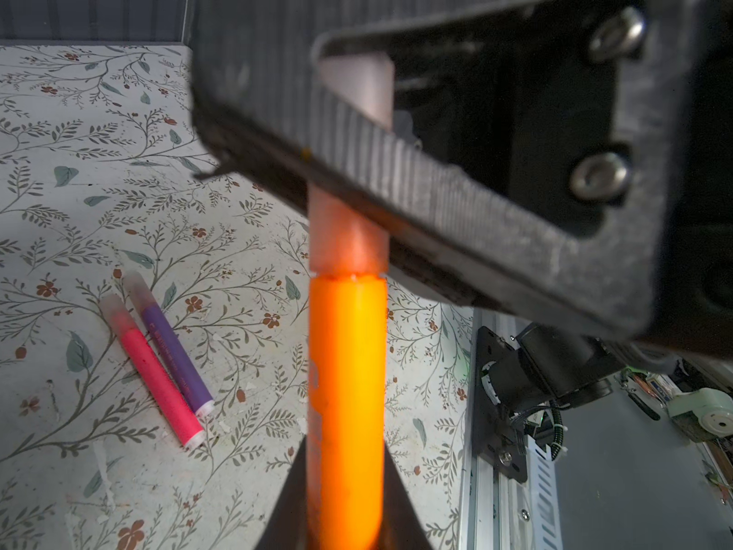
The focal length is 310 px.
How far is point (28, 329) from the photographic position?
0.202 meters

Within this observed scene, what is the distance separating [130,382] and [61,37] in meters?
0.531

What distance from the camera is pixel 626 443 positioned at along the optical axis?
53.3cm

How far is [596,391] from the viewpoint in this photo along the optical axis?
32.6 cm

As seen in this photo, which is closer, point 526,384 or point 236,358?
point 236,358

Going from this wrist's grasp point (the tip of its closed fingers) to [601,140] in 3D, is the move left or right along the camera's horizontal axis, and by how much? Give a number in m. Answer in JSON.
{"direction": "right", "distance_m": 0.048}

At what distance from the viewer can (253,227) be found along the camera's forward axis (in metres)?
0.380

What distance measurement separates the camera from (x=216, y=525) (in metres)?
0.200

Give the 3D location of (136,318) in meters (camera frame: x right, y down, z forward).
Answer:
(-0.195, 0.035, 0.245)

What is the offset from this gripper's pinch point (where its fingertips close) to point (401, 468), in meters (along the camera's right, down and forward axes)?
(0.040, 0.121, 0.204)

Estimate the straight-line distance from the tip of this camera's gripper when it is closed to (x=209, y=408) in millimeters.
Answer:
183

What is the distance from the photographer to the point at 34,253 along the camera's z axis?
23.2cm

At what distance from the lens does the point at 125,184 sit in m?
0.316

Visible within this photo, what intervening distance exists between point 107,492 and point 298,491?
210 millimetres

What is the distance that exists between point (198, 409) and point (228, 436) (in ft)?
0.104

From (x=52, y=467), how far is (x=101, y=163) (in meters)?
0.285

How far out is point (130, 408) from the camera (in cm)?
20.9

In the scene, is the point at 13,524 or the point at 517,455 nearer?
the point at 13,524

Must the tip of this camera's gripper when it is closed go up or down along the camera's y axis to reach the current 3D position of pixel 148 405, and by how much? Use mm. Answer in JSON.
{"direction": "down", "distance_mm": 40}

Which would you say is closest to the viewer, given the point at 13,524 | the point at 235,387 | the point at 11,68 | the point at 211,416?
the point at 13,524

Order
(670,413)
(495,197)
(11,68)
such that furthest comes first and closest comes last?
(670,413)
(11,68)
(495,197)

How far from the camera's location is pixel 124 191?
311 millimetres

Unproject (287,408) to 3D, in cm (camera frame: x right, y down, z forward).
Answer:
(-7.2, 11.2, 27.2)

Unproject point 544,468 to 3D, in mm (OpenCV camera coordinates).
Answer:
(217, 222, 401)

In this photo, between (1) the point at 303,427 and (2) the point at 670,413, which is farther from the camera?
(2) the point at 670,413

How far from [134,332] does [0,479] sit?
0.100 metres

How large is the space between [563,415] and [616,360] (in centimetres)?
22.7
